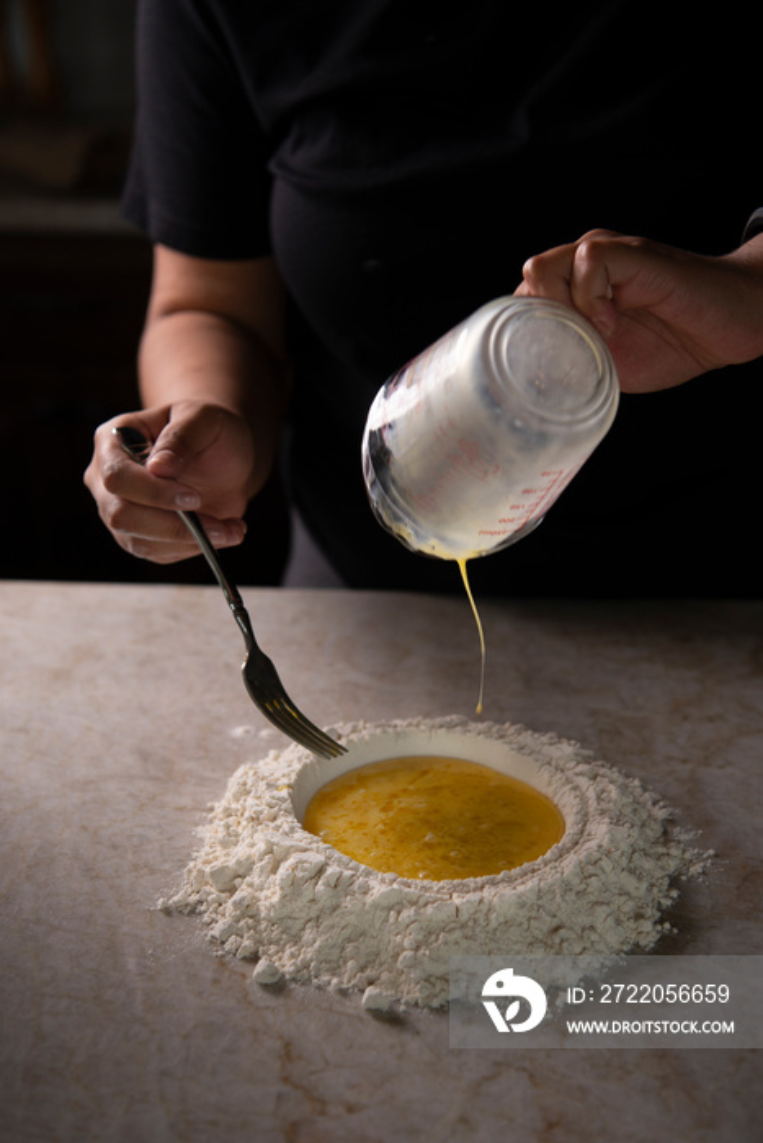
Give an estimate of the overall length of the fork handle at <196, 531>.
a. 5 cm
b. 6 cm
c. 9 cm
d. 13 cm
d
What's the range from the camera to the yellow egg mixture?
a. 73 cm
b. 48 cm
a
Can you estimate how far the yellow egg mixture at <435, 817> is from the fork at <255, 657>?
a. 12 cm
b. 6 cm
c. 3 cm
a
